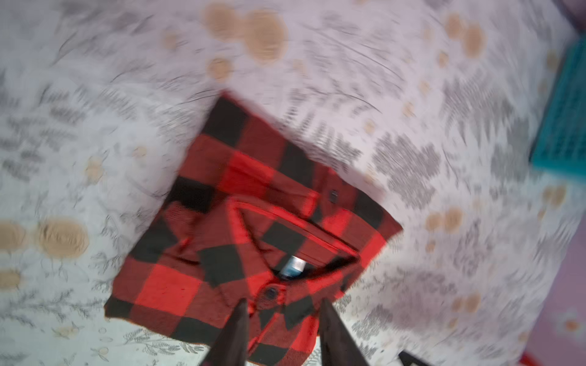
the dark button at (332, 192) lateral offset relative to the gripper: Right by 5.1 cm
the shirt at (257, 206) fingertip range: 9.4 cm
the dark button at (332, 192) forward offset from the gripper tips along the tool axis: 12.8 cm
